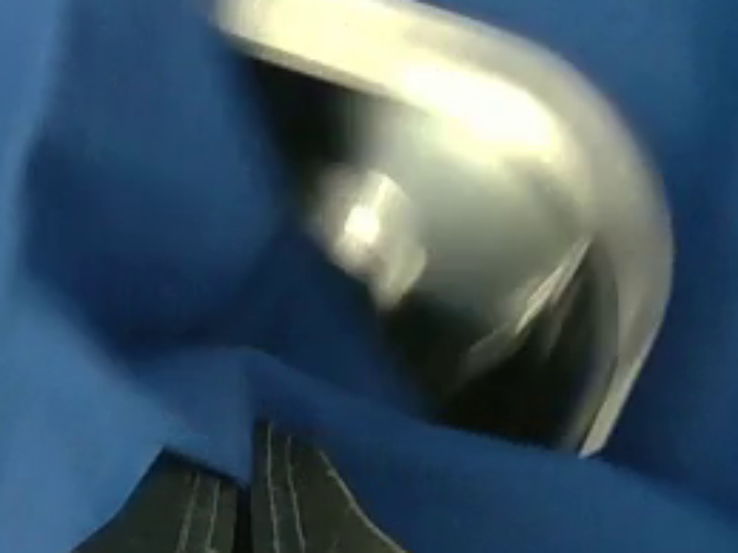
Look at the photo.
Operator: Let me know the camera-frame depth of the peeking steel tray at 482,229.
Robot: 0.176 m.
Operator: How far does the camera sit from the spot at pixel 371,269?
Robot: 0.181 m.
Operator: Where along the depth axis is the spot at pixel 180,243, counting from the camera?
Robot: 0.175 m.
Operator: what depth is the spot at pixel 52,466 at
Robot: 0.192 m.
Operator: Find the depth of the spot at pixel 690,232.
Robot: 0.179 m.
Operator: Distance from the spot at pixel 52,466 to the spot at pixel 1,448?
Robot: 0.014 m.
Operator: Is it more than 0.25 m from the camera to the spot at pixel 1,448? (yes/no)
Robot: No.
